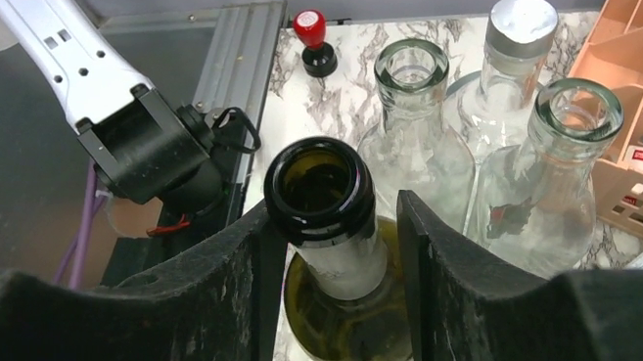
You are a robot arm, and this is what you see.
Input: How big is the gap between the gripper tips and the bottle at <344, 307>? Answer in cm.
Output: Something like 3.7 centimetres.
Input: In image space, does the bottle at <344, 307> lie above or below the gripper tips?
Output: The bottle at <344, 307> appears below the gripper tips in the frame.
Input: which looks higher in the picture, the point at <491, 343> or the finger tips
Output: In the picture, the finger tips appear higher than the point at <491, 343>.
